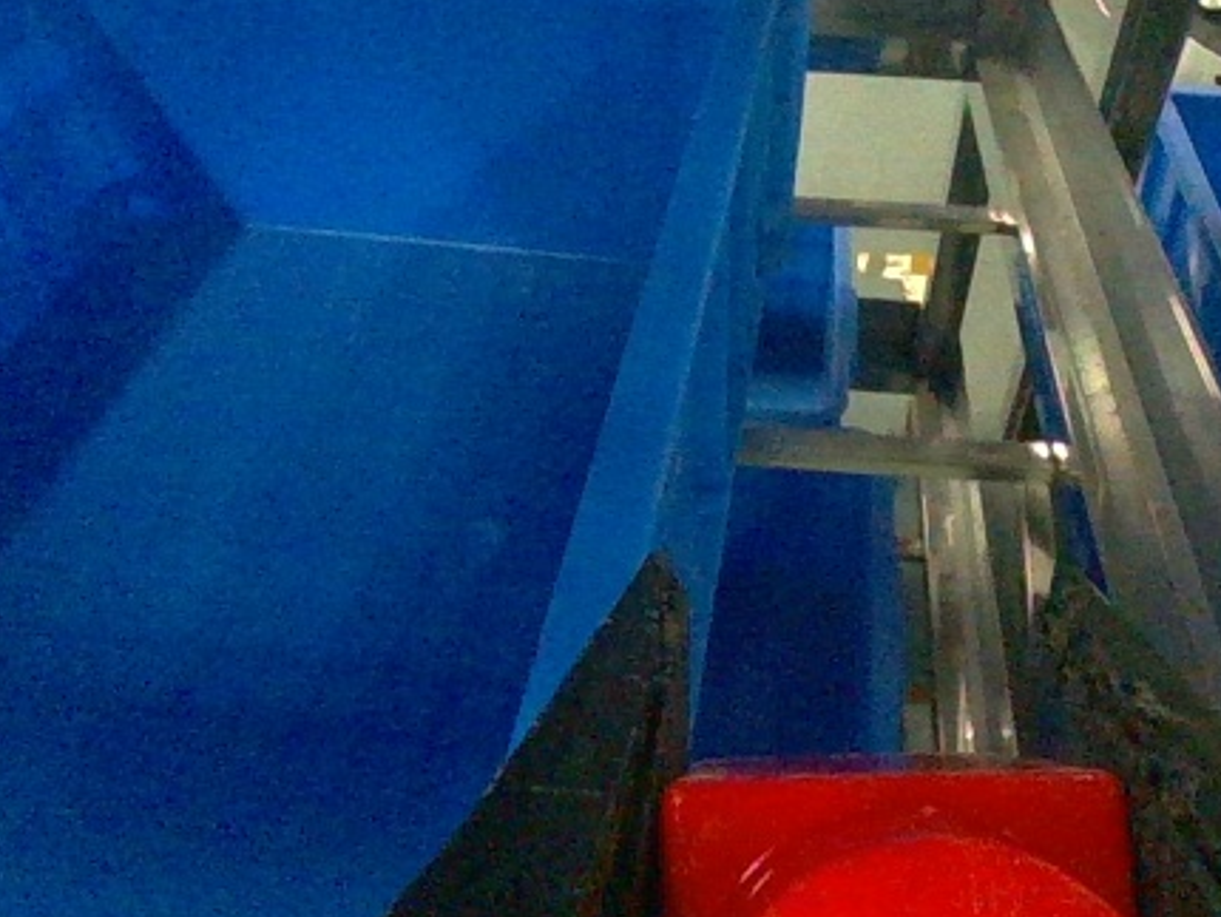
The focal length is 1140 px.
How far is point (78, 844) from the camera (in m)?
0.331
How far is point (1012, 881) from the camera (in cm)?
6.7
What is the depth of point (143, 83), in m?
0.506
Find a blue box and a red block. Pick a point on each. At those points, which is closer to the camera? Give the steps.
Blue box: pixel (291, 330), depth ≈ 50.0 cm
Red block: pixel (927, 875), depth ≈ 6.8 cm
Comparison: 6.8 < 50.0
Closer to the camera: red block
